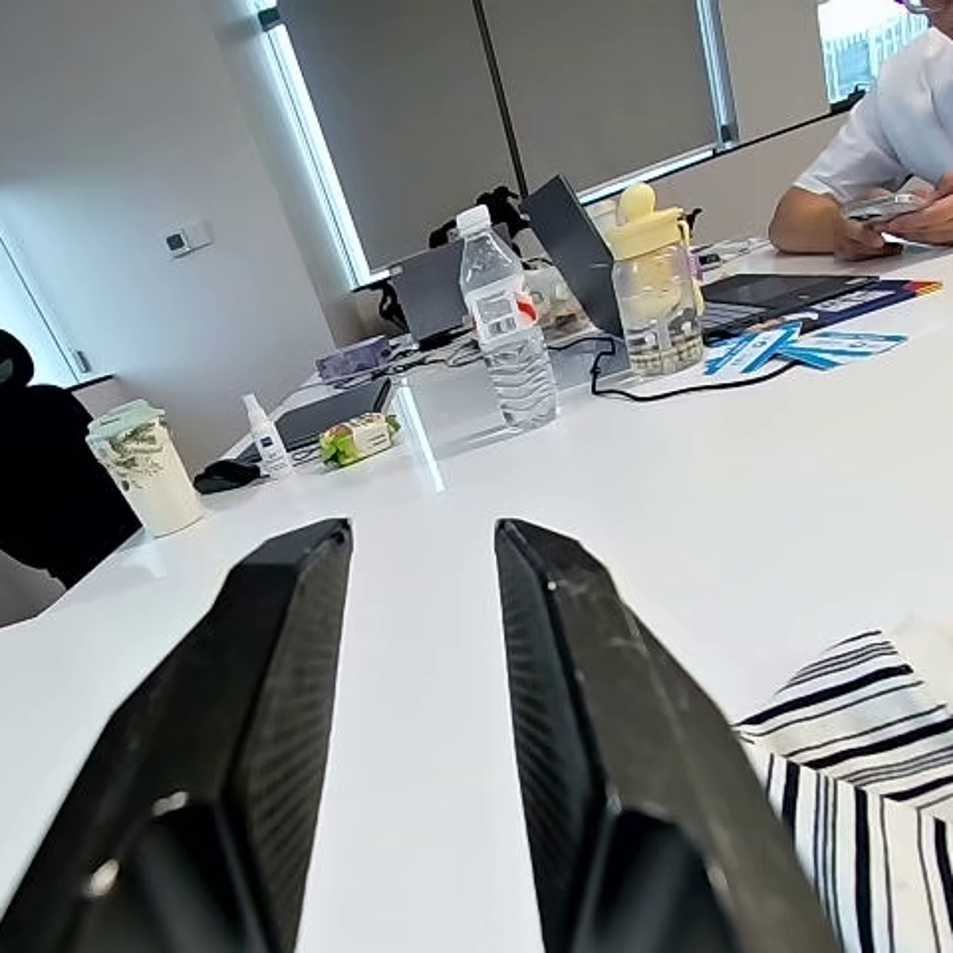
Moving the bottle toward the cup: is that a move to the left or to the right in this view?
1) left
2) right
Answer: 1
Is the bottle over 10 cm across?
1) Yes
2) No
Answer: 2
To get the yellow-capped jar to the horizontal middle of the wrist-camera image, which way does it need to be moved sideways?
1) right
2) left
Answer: 2
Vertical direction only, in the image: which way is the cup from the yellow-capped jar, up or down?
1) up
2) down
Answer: 2
